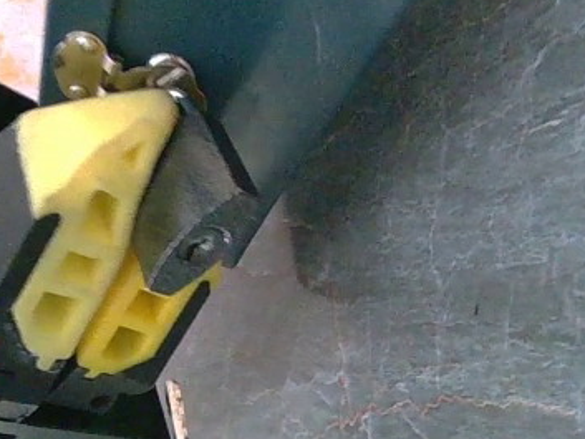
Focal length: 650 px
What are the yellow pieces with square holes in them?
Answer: Probably the gripper's fingers
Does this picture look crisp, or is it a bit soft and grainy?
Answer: A bit soft and grainy
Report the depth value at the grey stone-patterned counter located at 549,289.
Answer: Around 15.0 cm
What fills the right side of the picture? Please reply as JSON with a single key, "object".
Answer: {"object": "grey stone-patterned surface"}
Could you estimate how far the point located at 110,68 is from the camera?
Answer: Around 15.7 cm
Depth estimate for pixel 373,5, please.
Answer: Around 14.0 cm
